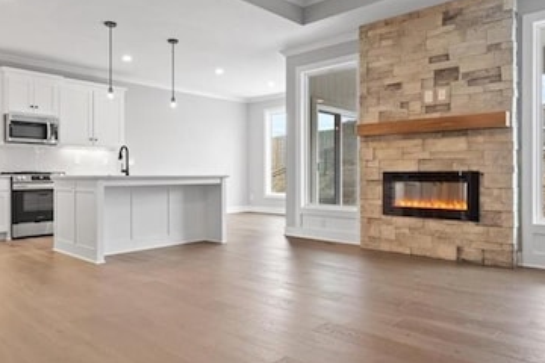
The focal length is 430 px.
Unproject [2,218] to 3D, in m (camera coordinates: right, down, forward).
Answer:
(-3.98, 0.55, 5.96)

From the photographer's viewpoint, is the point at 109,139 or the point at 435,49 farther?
the point at 109,139

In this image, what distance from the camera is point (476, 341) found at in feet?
7.99

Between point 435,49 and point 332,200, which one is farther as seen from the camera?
point 332,200

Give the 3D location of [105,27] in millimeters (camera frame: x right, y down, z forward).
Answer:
(-2222, -2027, 5478)

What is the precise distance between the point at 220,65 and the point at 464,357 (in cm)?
637

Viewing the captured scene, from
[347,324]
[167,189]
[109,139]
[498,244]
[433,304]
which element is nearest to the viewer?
[347,324]

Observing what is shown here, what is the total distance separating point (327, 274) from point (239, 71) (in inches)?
200

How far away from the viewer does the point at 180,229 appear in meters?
5.65

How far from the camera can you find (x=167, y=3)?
4708 mm

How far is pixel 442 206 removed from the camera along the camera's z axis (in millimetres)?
4974

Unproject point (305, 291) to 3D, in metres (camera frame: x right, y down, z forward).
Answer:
(0.24, 0.86, 3.37)

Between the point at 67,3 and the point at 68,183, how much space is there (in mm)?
2045

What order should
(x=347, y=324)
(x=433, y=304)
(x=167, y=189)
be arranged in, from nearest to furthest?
(x=347, y=324) → (x=433, y=304) → (x=167, y=189)

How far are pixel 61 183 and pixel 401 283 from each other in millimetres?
3955

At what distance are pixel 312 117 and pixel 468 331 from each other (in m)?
4.41

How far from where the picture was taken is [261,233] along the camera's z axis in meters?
6.71

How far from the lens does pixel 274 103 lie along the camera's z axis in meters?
10.4

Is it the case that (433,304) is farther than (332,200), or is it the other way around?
(332,200)

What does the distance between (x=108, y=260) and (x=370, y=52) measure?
4.05 m

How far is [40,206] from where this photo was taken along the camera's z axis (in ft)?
20.7

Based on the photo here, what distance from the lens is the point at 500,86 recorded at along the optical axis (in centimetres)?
457

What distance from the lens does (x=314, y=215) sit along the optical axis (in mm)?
6344
